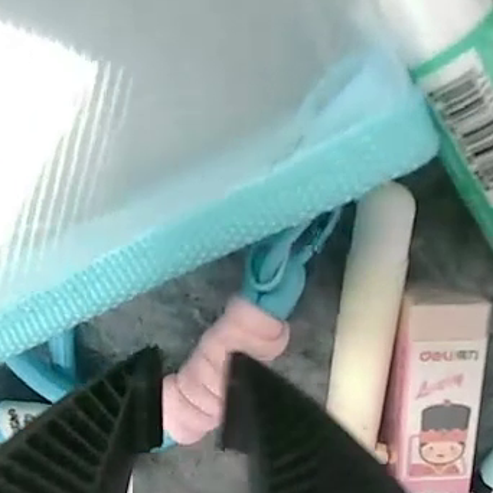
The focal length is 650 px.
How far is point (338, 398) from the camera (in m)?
0.143
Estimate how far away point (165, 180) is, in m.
0.129
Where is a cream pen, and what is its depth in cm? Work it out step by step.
Position in the image: (379, 252)
Opposite edges: (341, 309), (396, 319)
Size in the image = sqrt((396 - 341)**2 + (319 - 309)**2) = 56 px
True size ~ 1.1 cm
Distance from the camera = focal length * true size / size in the image = 650 * 1.1 / 56 = 12.8 cm
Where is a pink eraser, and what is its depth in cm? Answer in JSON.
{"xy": [440, 351], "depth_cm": 13.1}
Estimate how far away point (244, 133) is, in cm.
12.5
